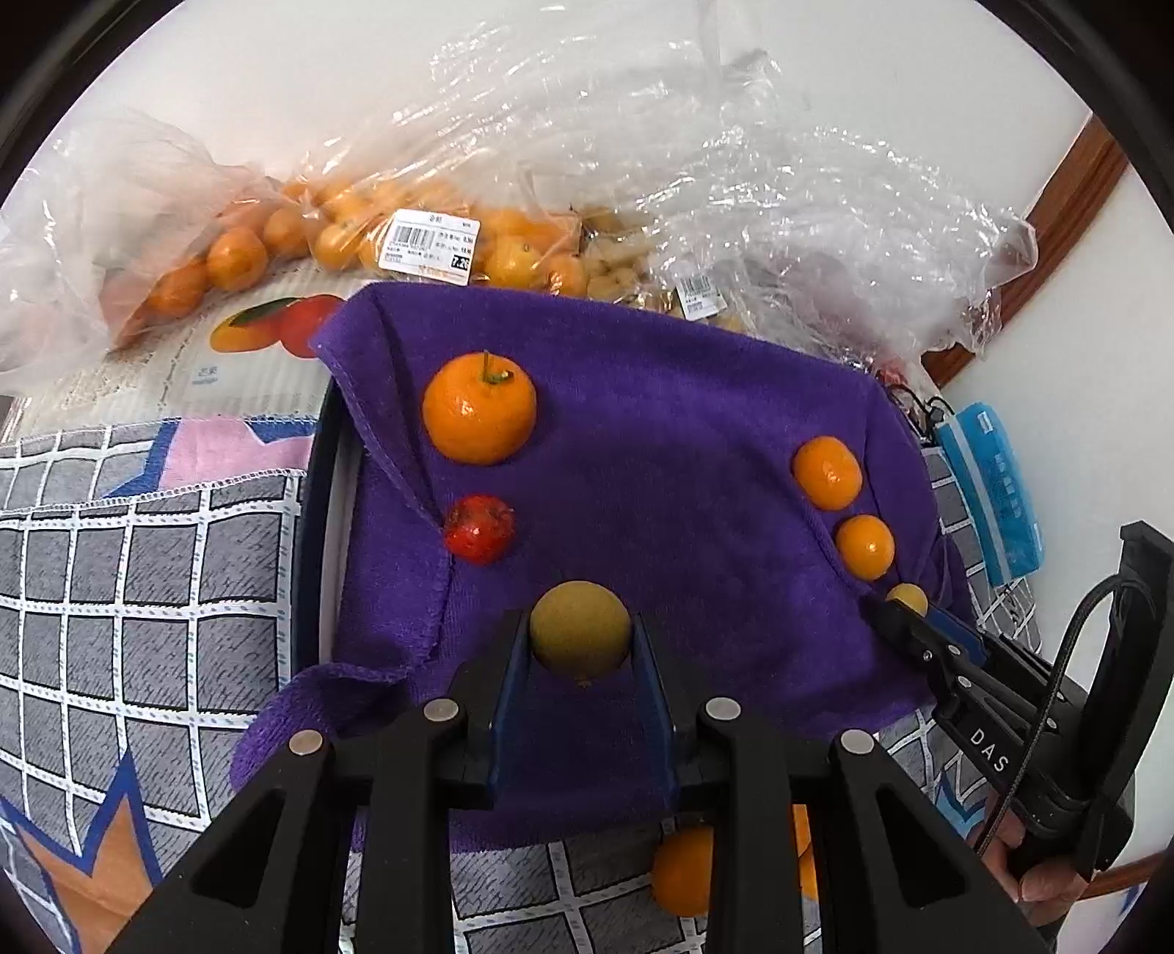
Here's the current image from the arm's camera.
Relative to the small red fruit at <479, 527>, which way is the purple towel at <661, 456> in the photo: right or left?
right
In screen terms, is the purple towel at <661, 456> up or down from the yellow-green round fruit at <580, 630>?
up
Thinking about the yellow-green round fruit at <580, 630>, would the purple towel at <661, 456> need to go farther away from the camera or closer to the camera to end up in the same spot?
closer
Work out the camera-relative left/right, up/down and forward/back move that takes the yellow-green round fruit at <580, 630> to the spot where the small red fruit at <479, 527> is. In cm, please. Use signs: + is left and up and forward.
(3.3, 2.4, 3.5)
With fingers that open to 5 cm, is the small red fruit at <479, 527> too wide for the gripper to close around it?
no
